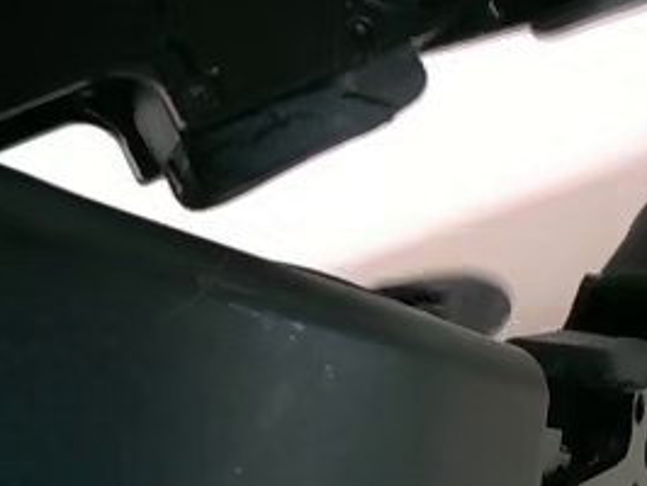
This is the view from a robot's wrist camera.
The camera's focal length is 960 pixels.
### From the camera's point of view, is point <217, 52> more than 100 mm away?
No.

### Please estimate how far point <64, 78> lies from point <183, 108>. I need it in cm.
0.9 cm.

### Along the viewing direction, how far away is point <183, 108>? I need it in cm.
8.1 cm.

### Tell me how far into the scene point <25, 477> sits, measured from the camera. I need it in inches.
2.4 in.

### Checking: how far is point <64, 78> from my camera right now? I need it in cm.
7.8 cm.

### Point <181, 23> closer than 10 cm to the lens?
Yes.

